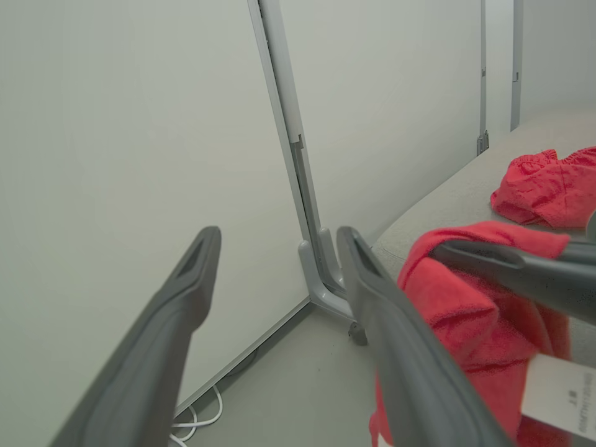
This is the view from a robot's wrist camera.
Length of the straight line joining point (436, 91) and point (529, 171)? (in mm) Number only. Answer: 791
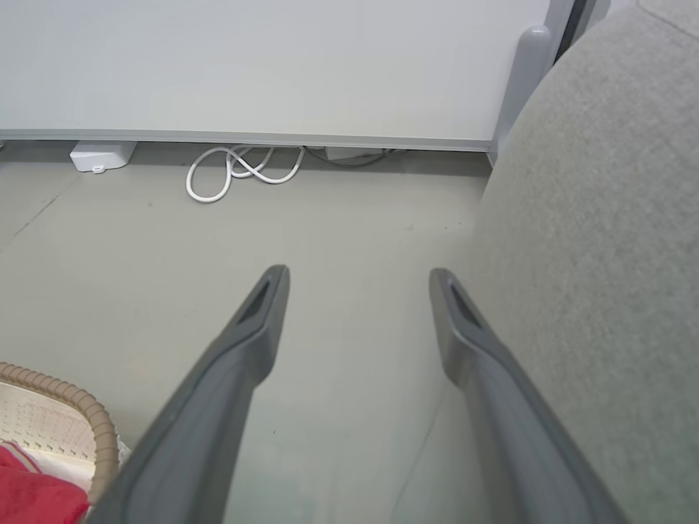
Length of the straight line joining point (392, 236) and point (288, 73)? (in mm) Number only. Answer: 278
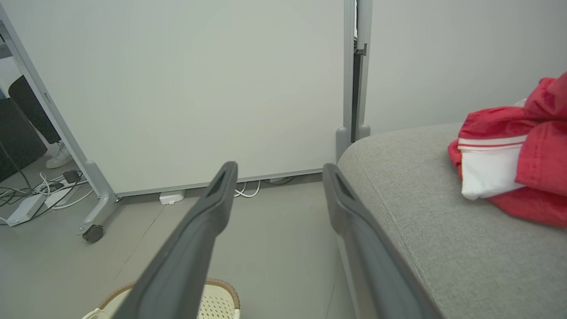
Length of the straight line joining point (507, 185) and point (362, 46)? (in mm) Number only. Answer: 553
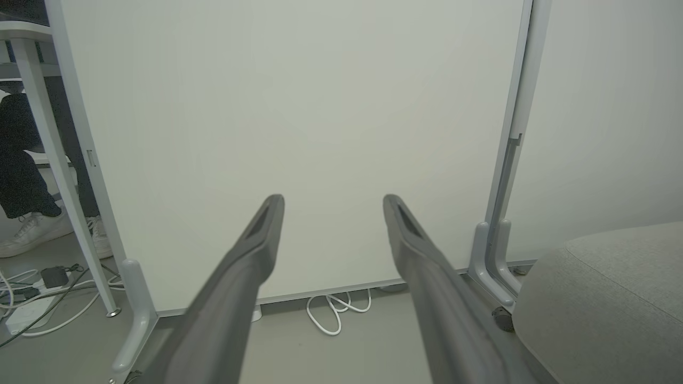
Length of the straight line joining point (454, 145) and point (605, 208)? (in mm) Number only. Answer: 672
